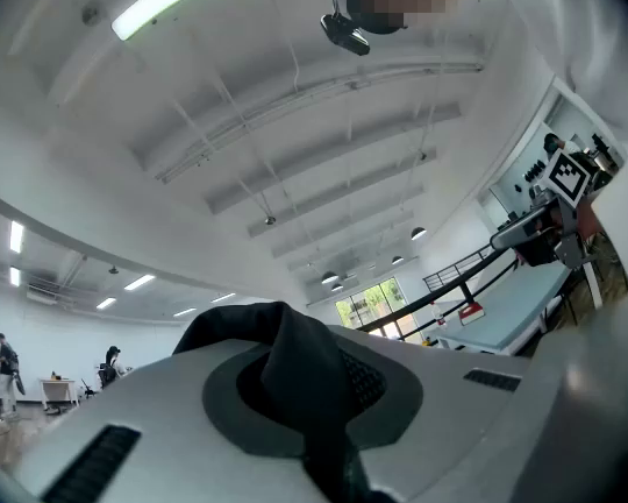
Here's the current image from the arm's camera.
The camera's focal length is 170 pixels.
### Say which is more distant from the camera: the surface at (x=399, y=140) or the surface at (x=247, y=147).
surface at (x=399, y=140)

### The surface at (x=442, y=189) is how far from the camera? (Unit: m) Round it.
4.4

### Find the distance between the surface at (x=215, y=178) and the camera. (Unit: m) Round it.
2.4

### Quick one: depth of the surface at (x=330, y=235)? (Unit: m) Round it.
5.4

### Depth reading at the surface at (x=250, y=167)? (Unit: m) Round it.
2.5

